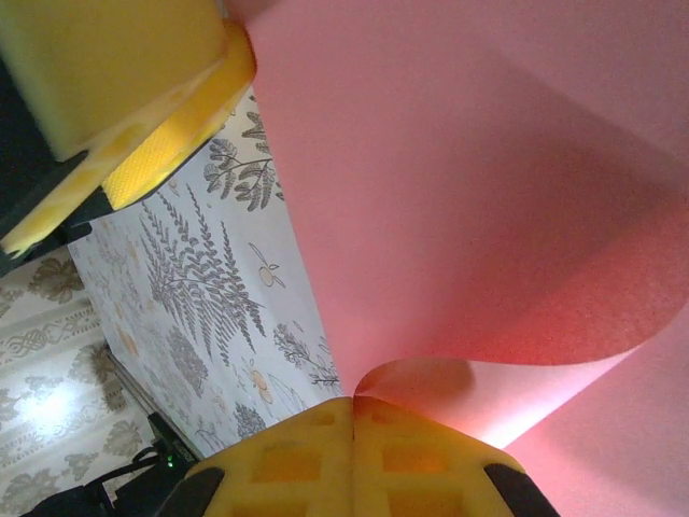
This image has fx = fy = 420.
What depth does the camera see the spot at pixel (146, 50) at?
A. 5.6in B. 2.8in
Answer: B. 2.8in
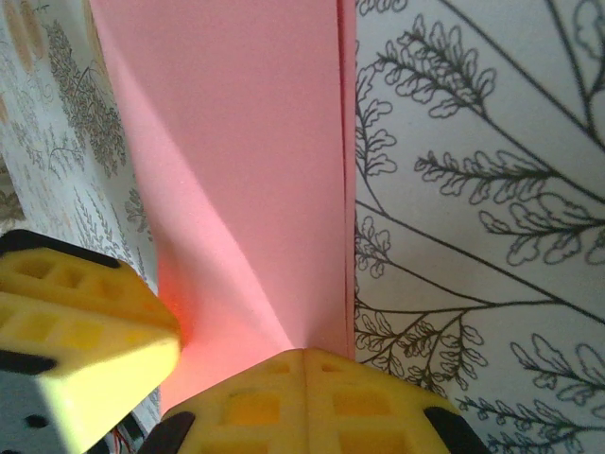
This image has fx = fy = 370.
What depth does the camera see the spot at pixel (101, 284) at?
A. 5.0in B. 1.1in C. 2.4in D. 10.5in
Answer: A. 5.0in
